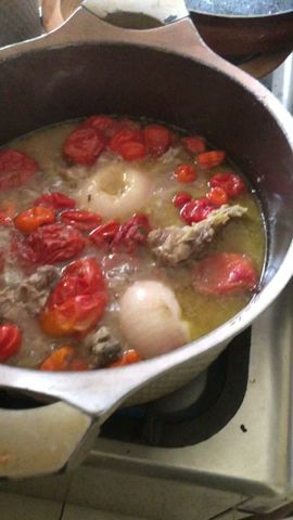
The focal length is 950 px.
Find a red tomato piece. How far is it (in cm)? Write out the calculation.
Position in the image: (51, 244)
Opposite edges: (18, 250), (84, 238)
Span in the image = √((84 - 18)² + (250 - 238)²) = 67 px
Actual span ≈ 5.3 cm
Distance = focal length × actual span / span in the image = 950 × 5.3 / 67 = 75.1 cm
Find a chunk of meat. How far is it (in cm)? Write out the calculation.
Position in the image: (190, 235)
Opposite edges: (154, 254), (245, 208)
Span in the image = √((245 - 154)² + (254 - 208)²) = 102 px
Actual span ≈ 8.0 cm
Distance = focal length × actual span / span in the image = 950 × 8.0 / 102 = 74.5 cm
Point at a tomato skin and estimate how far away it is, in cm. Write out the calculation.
Position in the image: (76, 300)
Opposite edges: (55, 336), (97, 262)
Span in the image = √((97 - 55)² + (336 - 262)²) = 85 px
Actual span ≈ 6.4 cm
Distance = focal length × actual span / span in the image = 950 × 6.4 / 85 = 71.5 cm
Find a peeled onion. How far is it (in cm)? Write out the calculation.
Position in the image: (152, 319)
Opposite edges: (136, 282), (166, 351)
Span in the image = √((166 - 136)² + (351 - 282)²) = 75 px
Actual span ≈ 5.6 cm
Distance = focal length × actual span / span in the image = 950 × 5.6 / 75 = 70.9 cm
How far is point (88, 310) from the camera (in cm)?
71.6
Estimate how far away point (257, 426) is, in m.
0.708
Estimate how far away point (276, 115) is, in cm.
71.6
